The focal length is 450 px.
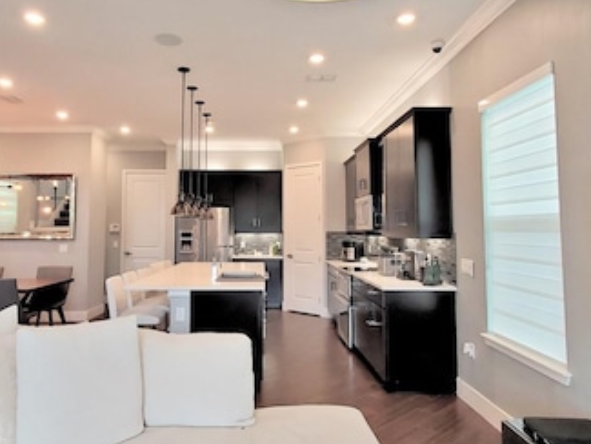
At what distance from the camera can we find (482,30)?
11.4 ft

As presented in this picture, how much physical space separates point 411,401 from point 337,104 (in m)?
3.56

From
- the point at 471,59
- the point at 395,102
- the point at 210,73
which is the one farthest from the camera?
the point at 395,102

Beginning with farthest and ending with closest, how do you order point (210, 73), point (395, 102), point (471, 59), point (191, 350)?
point (395, 102) > point (210, 73) > point (471, 59) > point (191, 350)

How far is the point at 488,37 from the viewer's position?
343cm

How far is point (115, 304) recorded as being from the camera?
378cm

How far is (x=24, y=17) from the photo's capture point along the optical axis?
3089 mm

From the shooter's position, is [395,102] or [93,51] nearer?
[93,51]

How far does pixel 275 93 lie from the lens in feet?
17.2

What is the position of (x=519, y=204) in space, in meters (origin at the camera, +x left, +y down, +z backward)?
(-1.48, -0.13, -3.20)

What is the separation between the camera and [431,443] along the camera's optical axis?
3.20 meters

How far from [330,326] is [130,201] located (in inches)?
176

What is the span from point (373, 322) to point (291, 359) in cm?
117

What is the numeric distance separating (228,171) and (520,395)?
633cm

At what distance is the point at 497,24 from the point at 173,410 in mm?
3258

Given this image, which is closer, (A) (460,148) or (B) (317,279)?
(A) (460,148)

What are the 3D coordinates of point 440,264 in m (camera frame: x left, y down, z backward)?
(-1.35, 0.38, -4.49)

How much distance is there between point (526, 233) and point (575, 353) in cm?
81

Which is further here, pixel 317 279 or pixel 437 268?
pixel 317 279

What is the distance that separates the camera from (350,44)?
3.87m

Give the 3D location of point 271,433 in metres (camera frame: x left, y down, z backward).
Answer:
(0.12, 0.93, -2.07)

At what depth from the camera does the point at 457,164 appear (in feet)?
13.3

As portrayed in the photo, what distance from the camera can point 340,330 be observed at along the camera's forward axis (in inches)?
234
